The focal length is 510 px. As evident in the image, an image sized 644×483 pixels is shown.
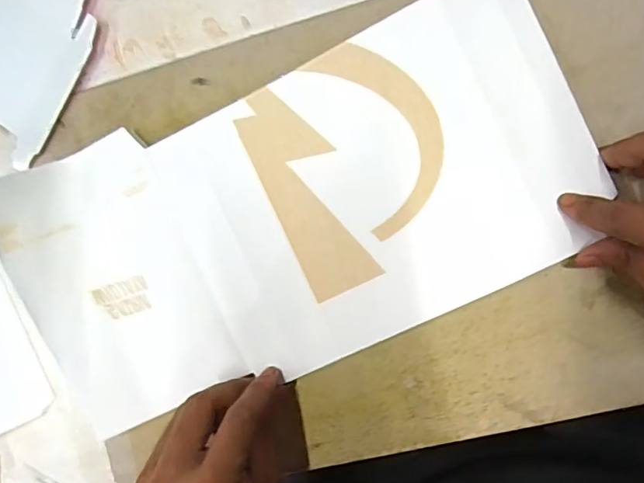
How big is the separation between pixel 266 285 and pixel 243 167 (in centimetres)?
7.8

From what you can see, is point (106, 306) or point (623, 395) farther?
point (106, 306)

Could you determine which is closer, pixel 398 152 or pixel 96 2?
pixel 398 152

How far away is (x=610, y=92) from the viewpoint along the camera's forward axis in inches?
11.90

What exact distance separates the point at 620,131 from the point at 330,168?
17.8 cm

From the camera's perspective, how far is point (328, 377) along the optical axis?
336 mm

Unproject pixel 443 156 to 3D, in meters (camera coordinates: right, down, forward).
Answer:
(0.074, -0.051, 0.308)

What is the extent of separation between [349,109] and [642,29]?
0.181m

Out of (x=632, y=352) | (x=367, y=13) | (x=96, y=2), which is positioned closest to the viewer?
(x=632, y=352)

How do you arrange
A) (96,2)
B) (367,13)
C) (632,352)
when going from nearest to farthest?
1. (632,352)
2. (367,13)
3. (96,2)

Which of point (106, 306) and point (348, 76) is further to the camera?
point (106, 306)

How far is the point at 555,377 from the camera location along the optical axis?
1.001 feet

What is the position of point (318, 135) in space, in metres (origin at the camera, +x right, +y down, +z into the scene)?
(-0.001, -0.066, 0.329)

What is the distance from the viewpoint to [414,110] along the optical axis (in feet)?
1.022

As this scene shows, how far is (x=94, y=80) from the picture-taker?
1.217ft

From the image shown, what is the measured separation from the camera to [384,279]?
1.043 feet

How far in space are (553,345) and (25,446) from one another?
15.29 inches

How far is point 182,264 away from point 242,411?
0.106 meters

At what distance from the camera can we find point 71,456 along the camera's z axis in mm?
386

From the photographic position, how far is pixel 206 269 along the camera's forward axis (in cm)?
33.8

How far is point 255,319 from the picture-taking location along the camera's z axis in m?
0.335

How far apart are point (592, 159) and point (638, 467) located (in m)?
0.264

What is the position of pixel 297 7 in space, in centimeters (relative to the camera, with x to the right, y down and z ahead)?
(-1.4, -15.0, 34.4)
